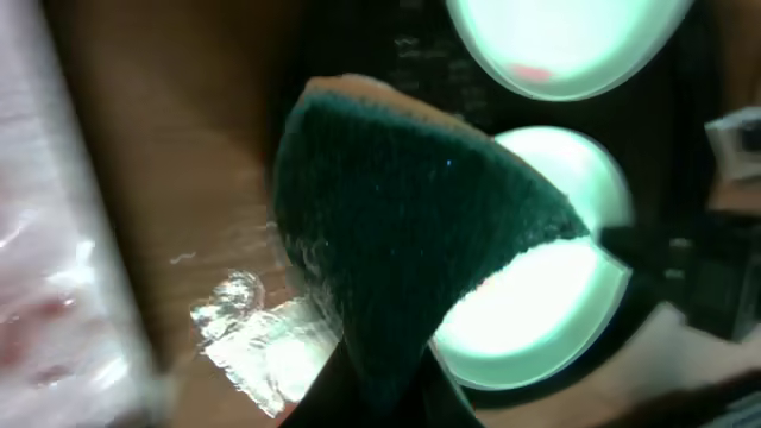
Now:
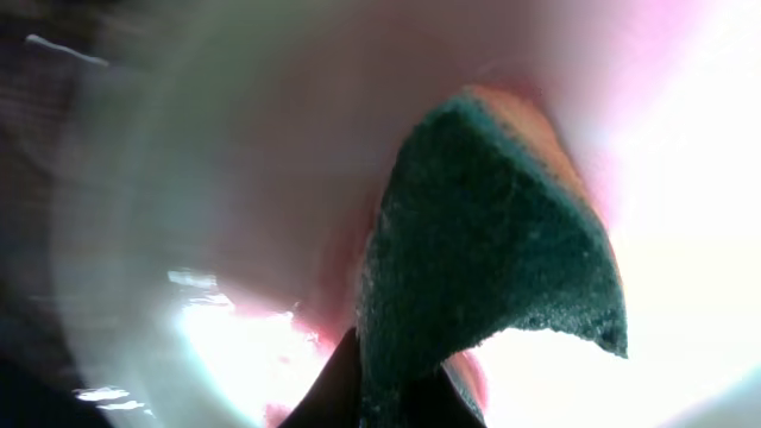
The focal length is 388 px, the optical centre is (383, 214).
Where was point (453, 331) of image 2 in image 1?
moved
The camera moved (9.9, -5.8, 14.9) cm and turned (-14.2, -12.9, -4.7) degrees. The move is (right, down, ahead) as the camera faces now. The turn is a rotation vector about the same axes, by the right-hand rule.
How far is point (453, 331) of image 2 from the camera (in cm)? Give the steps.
Match in image 1: it moved, so can't triangulate
Depth ≈ 7.4 cm
